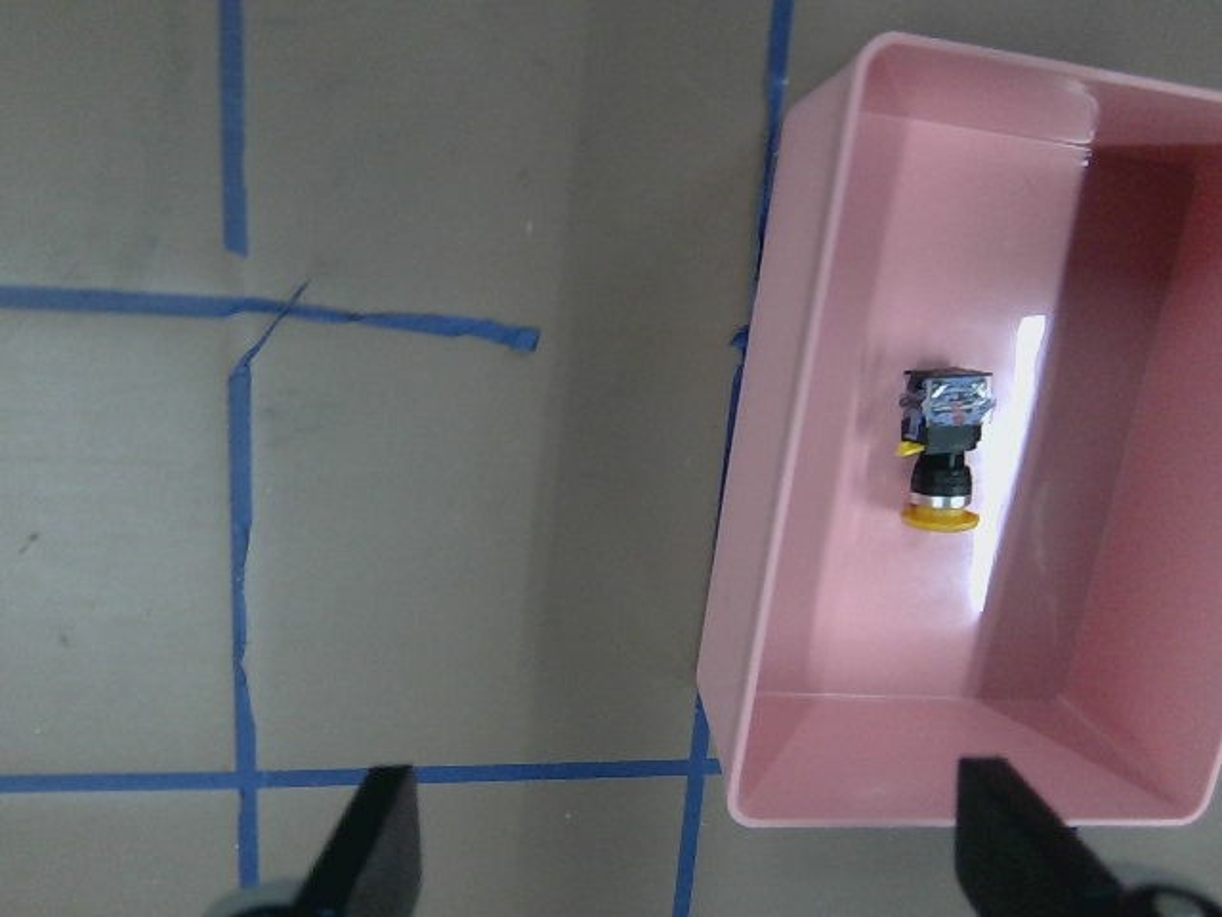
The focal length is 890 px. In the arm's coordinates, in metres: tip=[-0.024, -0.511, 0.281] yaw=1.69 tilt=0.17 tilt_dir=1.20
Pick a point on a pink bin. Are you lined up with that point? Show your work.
Pink bin: pixel (1007, 214)
Where the gripper would land: (553, 470)
Gap right in the picture ~ 0.225 m
Gap up in the picture ~ 0.117 m
Picture right, in the arm's axes = (cos(yaw), sin(yaw)) = (cos(1.69), sin(1.69)) = (-0.119, 0.993)
Picture up, in the arm's axes = (-sin(yaw), cos(yaw)) = (-0.993, -0.119)
Move = gap right * picture right + gap up * picture up = 0.225 * (-0.119, 0.993) + 0.117 * (-0.993, -0.119) = (-0.143, 0.210) m
New position = tip + move = (-0.024, -0.511) + (-0.143, 0.210) = (-0.167, -0.301) m
Length of the move = sqrt((-0.143)**2 + 0.210**2) = 0.254 m
Lined up (within 0.02 m)? 0.254 >= 0.02, so no
